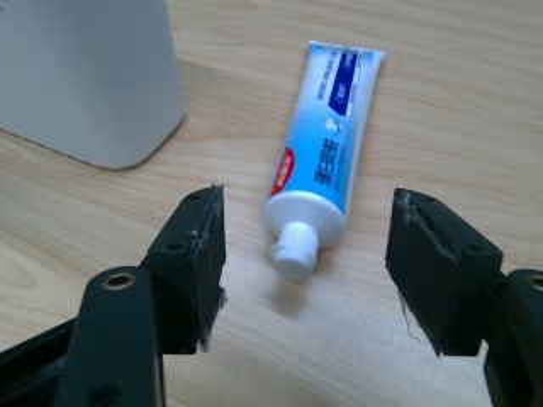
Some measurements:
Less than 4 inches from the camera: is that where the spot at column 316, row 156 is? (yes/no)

no

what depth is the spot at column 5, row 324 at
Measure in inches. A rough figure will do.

Approximately 6 inches.

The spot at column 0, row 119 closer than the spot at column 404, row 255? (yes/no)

no

